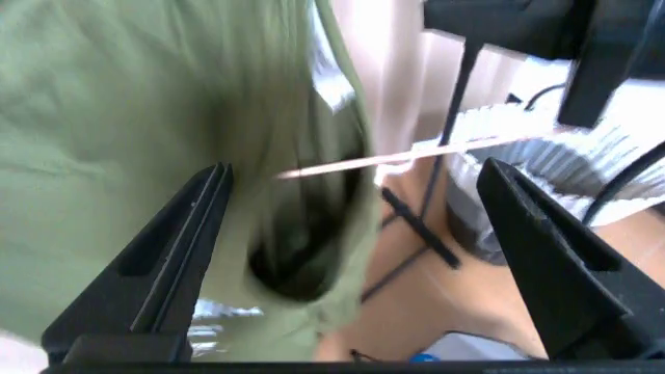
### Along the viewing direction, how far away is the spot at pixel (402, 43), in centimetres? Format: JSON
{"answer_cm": 82}

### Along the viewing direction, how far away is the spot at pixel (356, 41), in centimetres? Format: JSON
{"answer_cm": 74}

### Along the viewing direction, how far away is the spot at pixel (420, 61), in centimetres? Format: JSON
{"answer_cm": 90}

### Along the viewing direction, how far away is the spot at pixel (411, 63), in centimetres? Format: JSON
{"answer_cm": 89}

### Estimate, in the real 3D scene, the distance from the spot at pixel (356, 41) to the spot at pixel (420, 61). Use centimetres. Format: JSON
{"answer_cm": 24}

